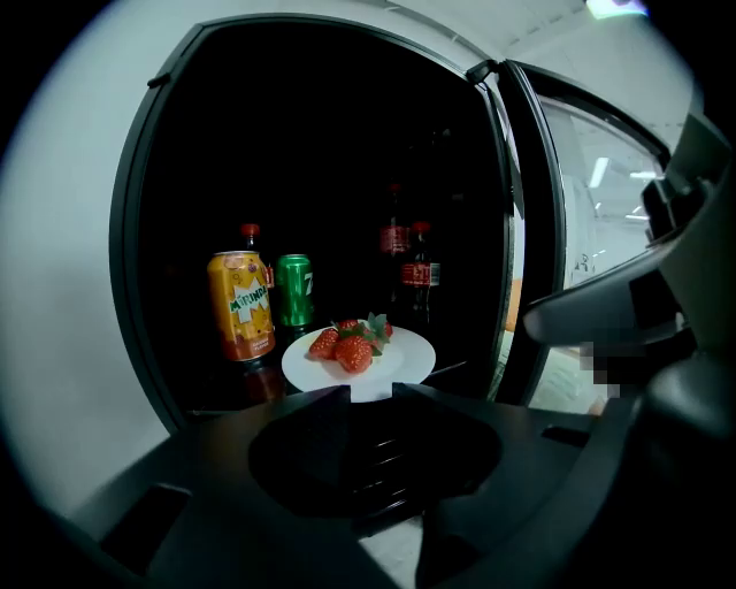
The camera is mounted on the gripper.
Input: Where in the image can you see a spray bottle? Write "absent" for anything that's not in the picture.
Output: absent
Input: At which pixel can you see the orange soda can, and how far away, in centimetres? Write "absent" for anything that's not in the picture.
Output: (x=242, y=305), 13.9 cm
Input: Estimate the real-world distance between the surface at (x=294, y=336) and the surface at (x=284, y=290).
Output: Approximately 6.9 cm
